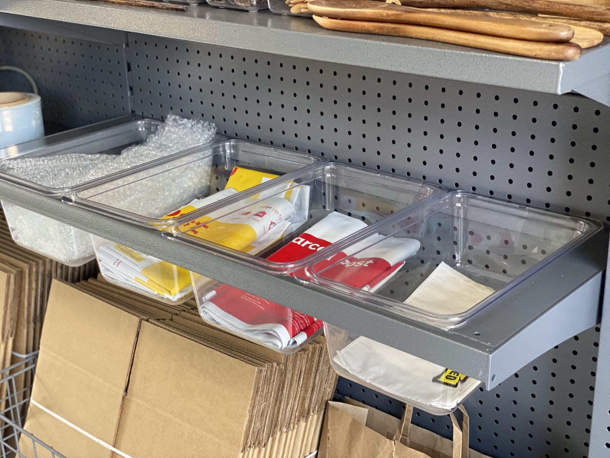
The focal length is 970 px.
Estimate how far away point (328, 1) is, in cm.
107.0
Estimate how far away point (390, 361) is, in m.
1.129
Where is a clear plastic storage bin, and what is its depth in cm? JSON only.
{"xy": [457, 255], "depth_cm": 119.4}
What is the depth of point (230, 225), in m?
1.238
